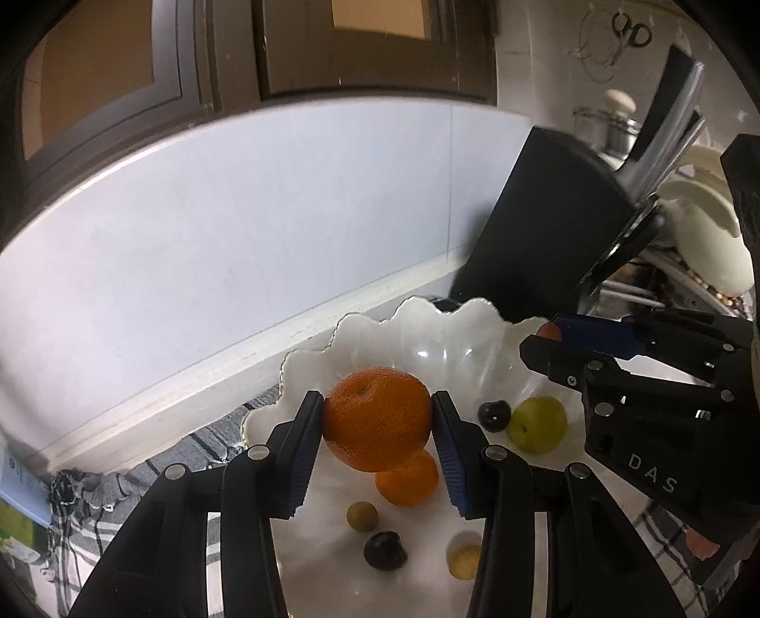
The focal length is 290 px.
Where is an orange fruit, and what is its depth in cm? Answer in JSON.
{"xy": [378, 410], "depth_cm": 10.2}
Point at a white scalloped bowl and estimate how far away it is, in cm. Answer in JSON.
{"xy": [463, 352], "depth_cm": 26.1}
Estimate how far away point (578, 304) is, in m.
0.211
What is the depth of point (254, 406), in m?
0.257
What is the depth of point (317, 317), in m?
0.288
